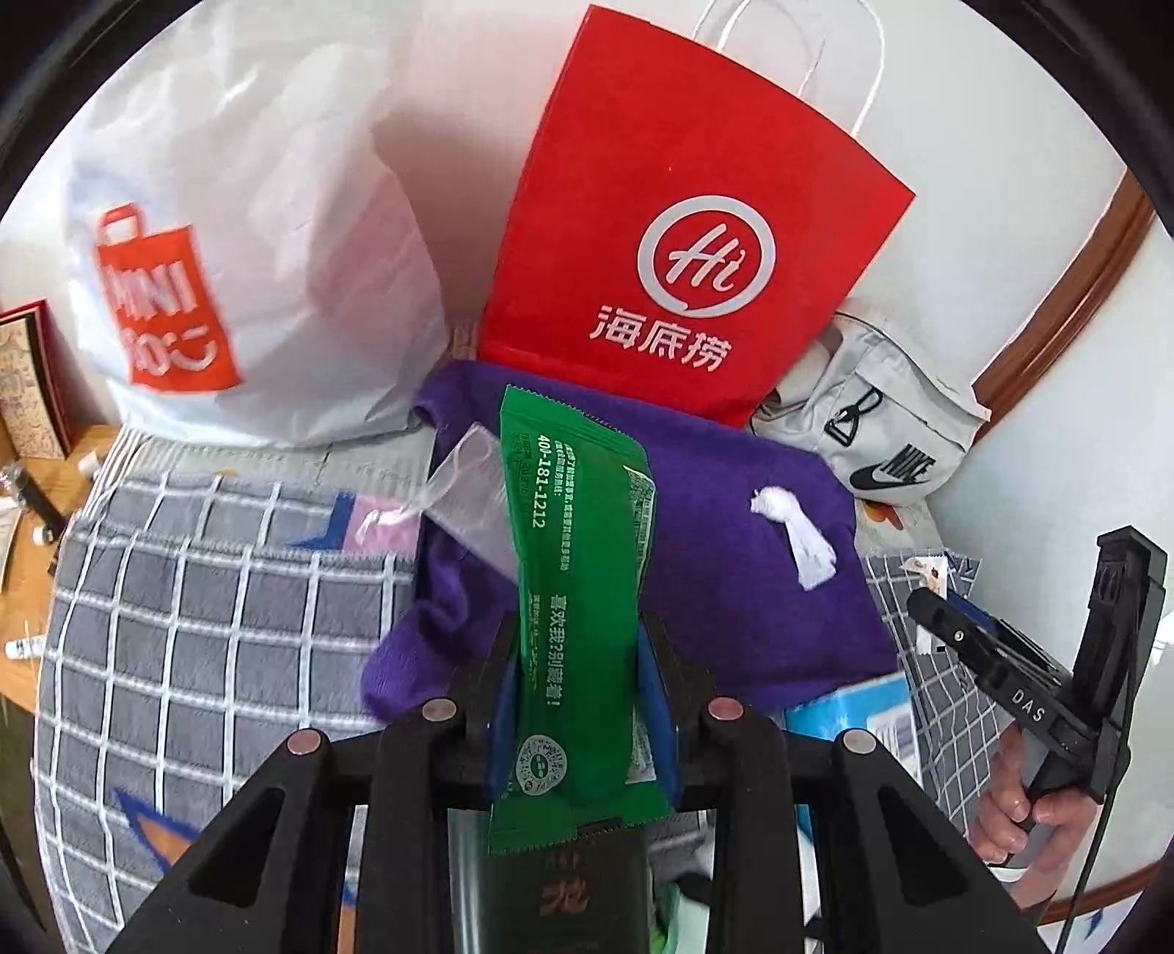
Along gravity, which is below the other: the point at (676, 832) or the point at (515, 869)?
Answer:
point at (676, 832)
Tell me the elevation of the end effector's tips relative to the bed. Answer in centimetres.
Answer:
11.2
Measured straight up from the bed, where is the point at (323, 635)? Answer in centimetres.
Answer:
0.0
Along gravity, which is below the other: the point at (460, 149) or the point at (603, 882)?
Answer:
point at (603, 882)
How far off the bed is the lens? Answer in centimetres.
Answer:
23.3
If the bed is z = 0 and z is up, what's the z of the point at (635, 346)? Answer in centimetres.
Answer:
7.7
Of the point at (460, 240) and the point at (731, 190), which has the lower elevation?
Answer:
point at (460, 240)
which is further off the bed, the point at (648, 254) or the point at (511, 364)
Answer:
point at (648, 254)
